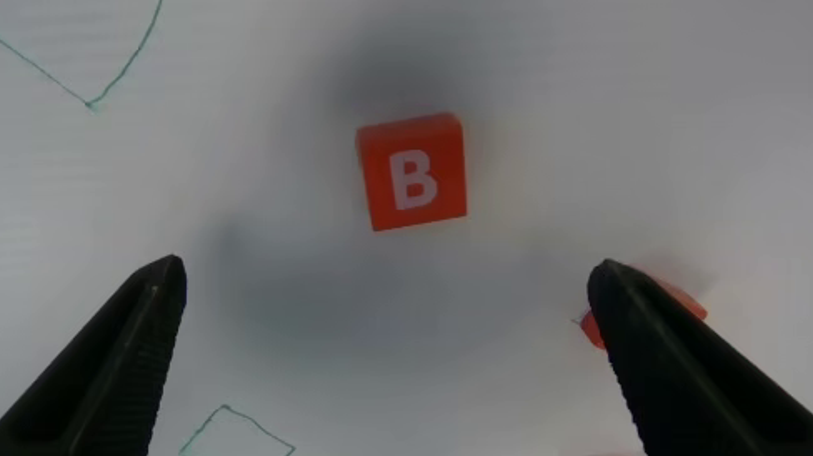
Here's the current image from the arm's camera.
The block near (408, 148): how wide? [centimeters] No need to be exact. -> 3 centimeters
Report the depth value at the block near (408, 148). [centimeters] No need to be exact. -> 15 centimeters
